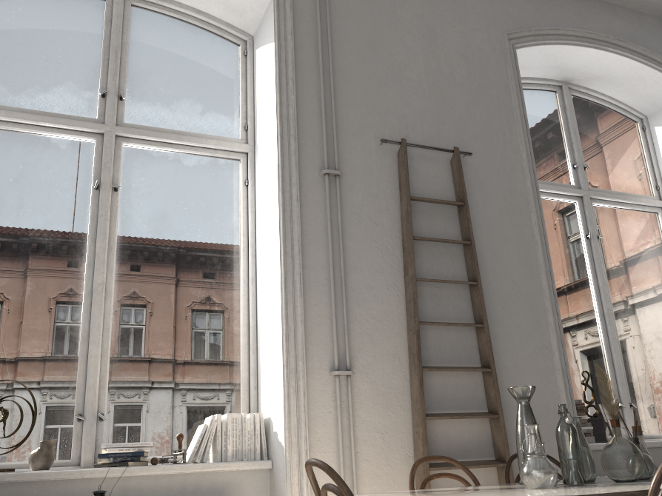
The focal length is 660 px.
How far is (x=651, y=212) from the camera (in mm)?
5598

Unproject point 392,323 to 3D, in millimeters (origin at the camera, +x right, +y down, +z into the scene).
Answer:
(349, 428, 3707)

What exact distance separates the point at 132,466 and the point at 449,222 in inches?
89.5

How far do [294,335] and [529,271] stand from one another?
168cm

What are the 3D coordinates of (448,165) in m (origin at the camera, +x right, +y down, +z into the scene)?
(0.76, -0.53, 4.23)

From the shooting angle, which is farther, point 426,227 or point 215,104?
point 215,104

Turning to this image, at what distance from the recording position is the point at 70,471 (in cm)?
305

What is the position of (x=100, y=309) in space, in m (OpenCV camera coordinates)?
(-1.25, 0.34, 3.58)

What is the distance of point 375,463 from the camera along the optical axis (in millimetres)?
3409

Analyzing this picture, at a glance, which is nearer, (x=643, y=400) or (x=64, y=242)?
(x=64, y=242)

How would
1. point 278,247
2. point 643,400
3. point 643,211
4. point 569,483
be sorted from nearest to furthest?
1. point 569,483
2. point 278,247
3. point 643,400
4. point 643,211

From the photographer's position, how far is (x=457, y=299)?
3.92 metres

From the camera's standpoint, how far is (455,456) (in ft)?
11.8

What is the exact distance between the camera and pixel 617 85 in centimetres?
563

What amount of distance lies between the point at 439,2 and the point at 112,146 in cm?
249

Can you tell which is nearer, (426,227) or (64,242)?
(64,242)

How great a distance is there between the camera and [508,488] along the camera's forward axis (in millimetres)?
2454

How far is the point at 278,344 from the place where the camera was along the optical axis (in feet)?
11.4

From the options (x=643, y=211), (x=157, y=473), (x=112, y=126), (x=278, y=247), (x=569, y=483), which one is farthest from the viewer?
(x=643, y=211)

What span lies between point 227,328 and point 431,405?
1.25 m

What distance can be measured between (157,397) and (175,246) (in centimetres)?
88

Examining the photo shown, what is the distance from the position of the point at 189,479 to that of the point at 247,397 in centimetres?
60

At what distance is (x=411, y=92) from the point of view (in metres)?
4.30
